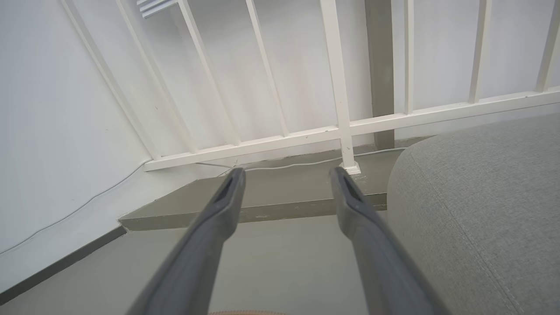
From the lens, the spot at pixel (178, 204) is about 89.5cm away.
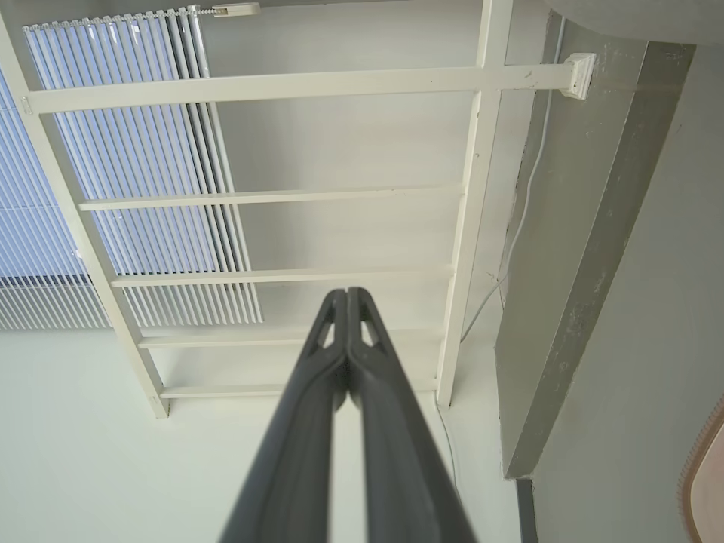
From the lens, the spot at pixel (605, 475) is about 73.8cm away.
